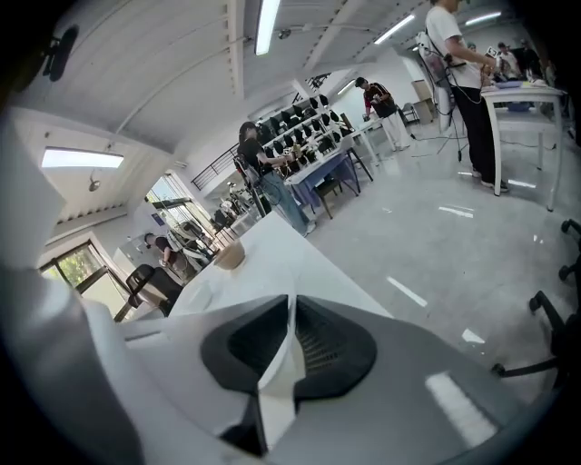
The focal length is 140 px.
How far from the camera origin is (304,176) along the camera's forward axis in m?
1.613

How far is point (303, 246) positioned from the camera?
266 mm

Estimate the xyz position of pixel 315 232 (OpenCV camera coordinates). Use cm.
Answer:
(29.4, 5.9, 182.4)

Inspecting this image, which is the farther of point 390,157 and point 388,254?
point 390,157

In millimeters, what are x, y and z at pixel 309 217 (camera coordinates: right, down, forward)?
(264, -188, 2310)

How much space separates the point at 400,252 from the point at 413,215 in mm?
437

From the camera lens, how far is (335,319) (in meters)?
0.075

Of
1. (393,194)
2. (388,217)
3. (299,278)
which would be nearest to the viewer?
(299,278)

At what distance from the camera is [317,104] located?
7.372ft

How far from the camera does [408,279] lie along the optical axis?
70.0 cm

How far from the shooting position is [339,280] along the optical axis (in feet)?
0.518

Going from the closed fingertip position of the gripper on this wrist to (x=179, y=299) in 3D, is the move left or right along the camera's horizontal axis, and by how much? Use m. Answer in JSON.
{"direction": "left", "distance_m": 0.569}

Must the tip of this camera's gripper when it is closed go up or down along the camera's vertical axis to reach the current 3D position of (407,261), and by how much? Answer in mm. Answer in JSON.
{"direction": "down", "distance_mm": 177}

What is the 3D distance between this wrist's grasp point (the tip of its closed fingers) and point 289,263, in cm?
14.4

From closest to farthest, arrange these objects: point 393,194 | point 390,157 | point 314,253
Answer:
point 314,253
point 393,194
point 390,157

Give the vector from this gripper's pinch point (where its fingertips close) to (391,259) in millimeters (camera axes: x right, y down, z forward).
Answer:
(741, 177, 780)

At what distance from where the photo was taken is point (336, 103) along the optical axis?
12.695ft

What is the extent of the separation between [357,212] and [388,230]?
54.2 cm

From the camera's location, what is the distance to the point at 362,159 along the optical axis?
2995mm

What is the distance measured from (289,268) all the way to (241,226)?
3.792 m

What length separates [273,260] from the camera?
0.966ft

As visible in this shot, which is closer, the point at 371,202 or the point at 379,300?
the point at 379,300

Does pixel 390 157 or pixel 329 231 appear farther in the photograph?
pixel 390 157

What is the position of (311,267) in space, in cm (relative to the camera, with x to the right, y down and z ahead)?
(2.8, 5.9, 20.1)

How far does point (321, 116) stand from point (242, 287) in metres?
3.268

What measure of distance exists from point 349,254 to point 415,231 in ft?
1.987

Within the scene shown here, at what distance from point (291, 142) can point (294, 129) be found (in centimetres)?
27.1
